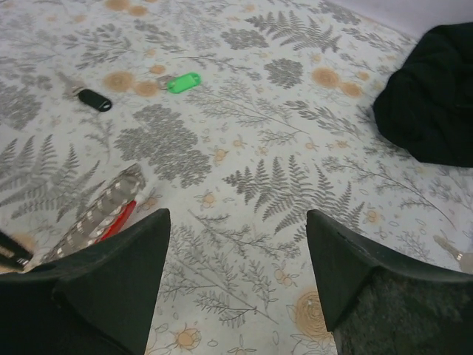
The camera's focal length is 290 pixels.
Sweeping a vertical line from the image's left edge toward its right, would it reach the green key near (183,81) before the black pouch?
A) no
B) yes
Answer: B
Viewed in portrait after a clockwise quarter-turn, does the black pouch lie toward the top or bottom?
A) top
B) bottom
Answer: B
